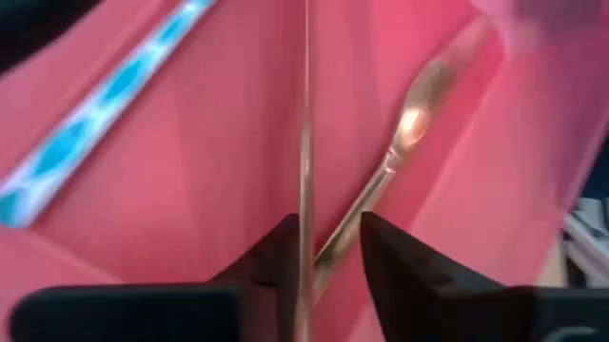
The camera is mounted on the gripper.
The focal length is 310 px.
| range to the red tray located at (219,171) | 15 cm |
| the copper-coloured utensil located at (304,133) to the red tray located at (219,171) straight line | 5 cm |
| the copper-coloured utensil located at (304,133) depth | 16 cm |
